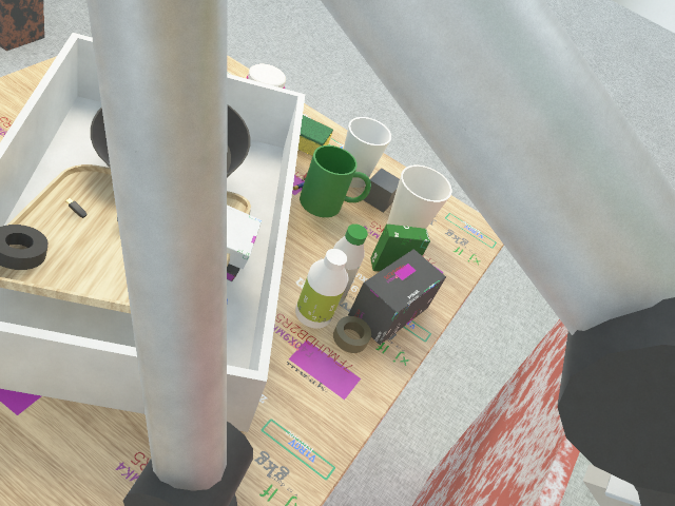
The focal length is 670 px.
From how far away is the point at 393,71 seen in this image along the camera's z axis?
0.26 m

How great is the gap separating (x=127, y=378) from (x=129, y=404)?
0.181 ft

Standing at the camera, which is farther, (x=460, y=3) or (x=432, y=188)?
(x=432, y=188)

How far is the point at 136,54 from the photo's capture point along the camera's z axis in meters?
0.33

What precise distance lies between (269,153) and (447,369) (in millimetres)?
1090

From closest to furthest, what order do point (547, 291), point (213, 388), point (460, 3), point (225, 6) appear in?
point (460, 3)
point (547, 291)
point (225, 6)
point (213, 388)

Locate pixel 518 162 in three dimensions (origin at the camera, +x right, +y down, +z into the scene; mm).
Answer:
(70, -35, 259)

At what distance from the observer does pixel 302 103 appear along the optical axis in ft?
3.82

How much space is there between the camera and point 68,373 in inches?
30.30

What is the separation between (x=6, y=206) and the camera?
0.95 metres

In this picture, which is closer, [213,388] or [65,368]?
[213,388]

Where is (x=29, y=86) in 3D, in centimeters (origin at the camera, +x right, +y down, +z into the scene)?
(-54.2, -29.2, 117.9)

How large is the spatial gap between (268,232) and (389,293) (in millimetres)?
244

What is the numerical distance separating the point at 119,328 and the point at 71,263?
0.11 metres

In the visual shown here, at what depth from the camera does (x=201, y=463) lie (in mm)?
600

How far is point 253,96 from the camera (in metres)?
1.18

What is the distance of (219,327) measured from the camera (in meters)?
0.50
